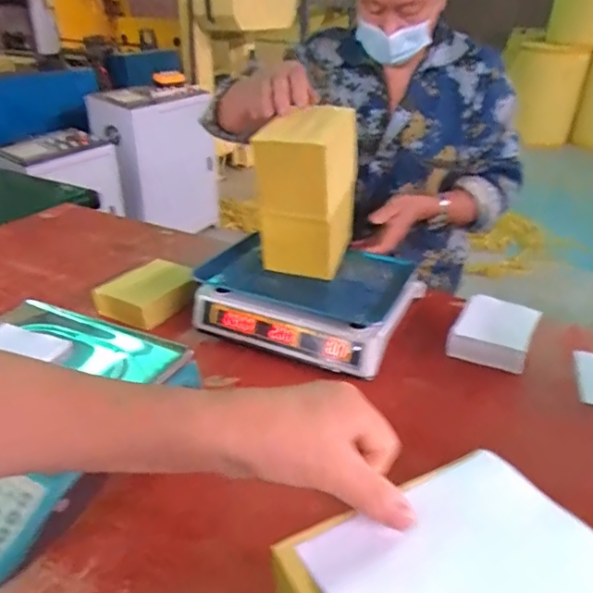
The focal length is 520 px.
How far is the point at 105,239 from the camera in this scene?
122.3 cm

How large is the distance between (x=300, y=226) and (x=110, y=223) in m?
0.598

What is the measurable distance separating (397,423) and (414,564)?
1.455 ft

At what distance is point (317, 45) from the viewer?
1.111 m

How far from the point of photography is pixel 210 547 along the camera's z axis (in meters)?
0.541

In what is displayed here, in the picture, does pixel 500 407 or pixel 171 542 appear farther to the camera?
pixel 500 407

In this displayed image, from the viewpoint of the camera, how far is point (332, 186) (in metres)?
0.791

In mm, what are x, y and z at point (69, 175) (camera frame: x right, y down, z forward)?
(-1004, -537, 2337)

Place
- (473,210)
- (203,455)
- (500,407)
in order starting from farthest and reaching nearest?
(473,210) > (500,407) > (203,455)

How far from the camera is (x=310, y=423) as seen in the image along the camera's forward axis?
28.7cm

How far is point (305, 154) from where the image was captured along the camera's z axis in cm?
74.3

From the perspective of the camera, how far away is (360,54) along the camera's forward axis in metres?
1.122

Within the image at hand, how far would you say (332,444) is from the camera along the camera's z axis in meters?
0.289

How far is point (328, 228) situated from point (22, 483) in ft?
1.745

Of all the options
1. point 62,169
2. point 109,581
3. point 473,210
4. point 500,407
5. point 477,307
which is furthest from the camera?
point 62,169

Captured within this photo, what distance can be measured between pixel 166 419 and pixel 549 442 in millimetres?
586

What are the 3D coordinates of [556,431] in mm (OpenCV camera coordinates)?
(353, 183, 701)

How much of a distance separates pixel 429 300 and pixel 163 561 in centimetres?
67.3

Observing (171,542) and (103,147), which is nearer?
(171,542)

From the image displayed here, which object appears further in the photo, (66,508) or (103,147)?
(103,147)

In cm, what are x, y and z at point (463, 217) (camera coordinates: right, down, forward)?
(33.9, -15.9, 105.3)

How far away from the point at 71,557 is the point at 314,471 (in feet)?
1.208

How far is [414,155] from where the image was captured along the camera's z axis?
3.443 ft
